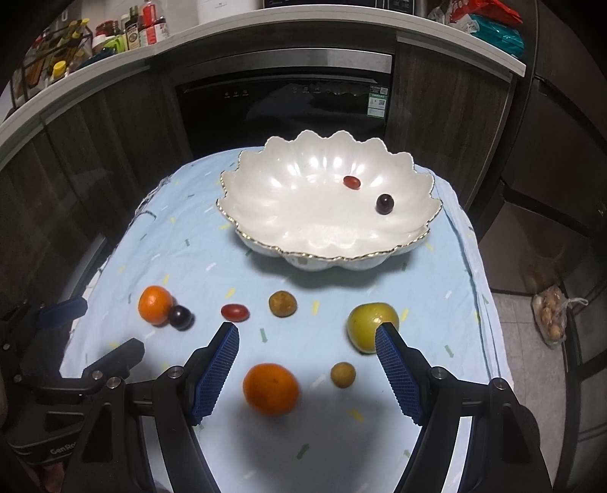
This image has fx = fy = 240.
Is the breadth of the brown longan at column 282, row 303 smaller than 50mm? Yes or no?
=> yes
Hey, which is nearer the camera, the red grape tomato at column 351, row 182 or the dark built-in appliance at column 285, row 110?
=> the red grape tomato
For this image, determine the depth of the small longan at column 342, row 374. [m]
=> 0.180m
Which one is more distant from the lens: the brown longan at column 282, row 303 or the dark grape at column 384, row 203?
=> the dark grape
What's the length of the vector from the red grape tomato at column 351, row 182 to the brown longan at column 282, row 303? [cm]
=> 22.4cm
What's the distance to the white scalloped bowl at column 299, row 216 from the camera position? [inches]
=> 12.5in
